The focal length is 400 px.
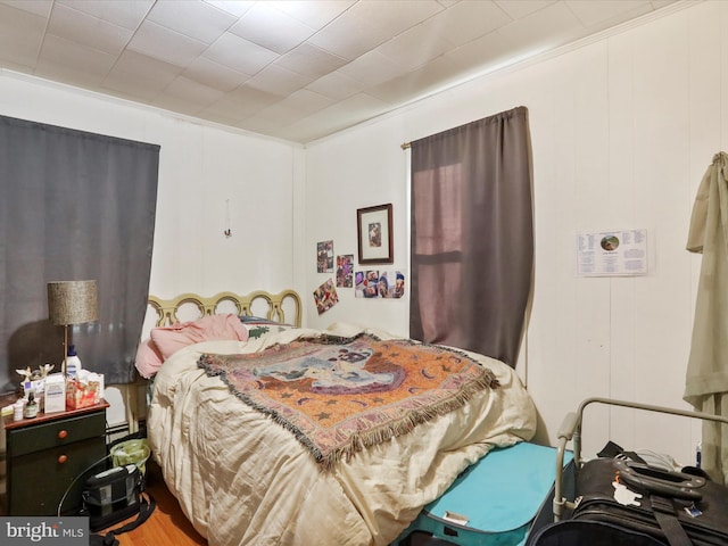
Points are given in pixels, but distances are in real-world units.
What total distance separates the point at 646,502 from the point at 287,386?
1.46 m

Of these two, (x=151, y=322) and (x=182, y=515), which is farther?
(x=151, y=322)

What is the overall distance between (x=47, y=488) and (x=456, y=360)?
2217 millimetres

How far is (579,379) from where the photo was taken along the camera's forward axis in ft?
7.12

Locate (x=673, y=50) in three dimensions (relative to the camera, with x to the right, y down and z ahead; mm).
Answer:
(1440, -1033, 1874)

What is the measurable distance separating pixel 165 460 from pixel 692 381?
257 centimetres

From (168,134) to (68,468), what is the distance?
7.50 ft

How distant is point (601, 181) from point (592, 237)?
290mm

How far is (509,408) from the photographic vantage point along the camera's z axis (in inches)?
83.4

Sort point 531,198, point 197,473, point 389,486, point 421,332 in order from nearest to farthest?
point 389,486 < point 197,473 < point 531,198 < point 421,332

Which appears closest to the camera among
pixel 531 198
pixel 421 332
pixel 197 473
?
pixel 197 473

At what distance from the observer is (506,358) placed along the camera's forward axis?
238 centimetres

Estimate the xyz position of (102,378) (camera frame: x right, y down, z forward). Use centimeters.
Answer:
(-159, 64, 246)

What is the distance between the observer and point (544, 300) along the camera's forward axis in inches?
90.7

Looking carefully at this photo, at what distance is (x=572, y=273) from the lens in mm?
2193

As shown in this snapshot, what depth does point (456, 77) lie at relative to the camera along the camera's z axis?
259 centimetres

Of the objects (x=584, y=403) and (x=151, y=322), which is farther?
(x=151, y=322)

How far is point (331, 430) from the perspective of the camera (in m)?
1.49

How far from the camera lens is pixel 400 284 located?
305 cm

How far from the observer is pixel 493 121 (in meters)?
2.46

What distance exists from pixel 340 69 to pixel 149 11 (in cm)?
104

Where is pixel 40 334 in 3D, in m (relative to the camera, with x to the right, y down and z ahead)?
(-1.99, 0.38, 2.47)

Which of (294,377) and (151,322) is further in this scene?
(151,322)
